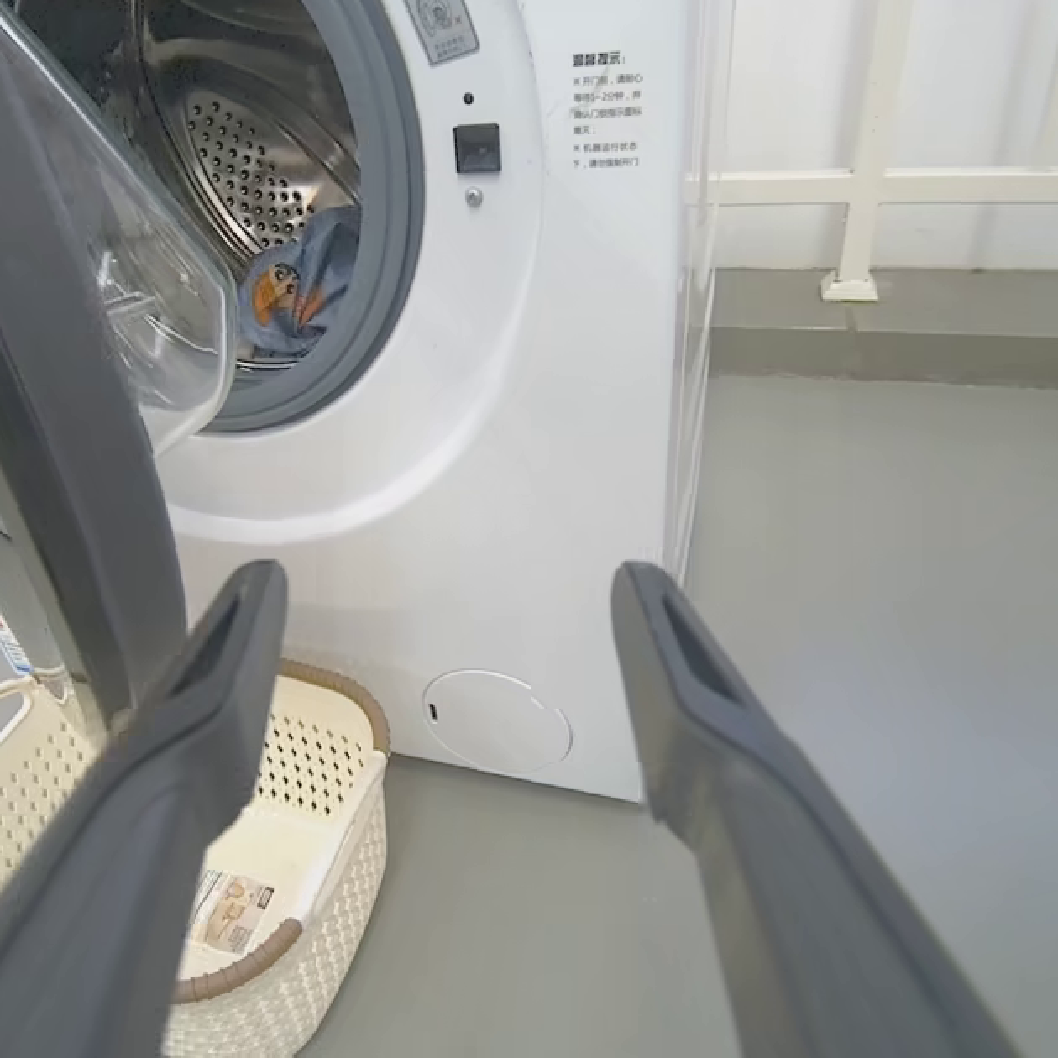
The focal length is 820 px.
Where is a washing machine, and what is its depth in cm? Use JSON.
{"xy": [382, 47], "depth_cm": 36.7}
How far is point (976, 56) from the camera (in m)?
0.936
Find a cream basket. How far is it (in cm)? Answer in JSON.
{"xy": [247, 988], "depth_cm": 37.2}
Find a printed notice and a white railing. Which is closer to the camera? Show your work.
Printed notice: pixel (605, 81), depth ≈ 33.0 cm
White railing: pixel (867, 187), depth ≈ 100.4 cm
Compare the depths: 33.0 < 100.4
Closer to the camera: printed notice
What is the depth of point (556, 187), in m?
0.358
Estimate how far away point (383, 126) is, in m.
0.383
